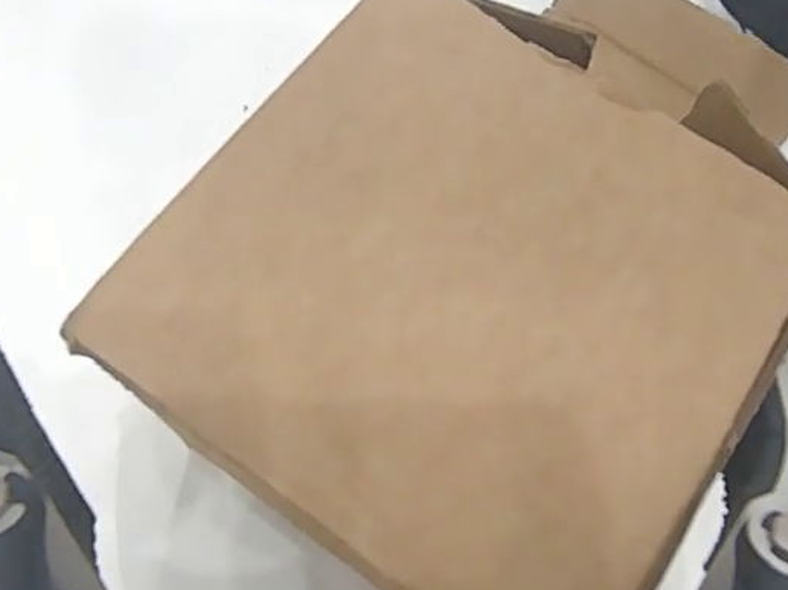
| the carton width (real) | 8.2 cm |
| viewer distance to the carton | 9.8 cm |
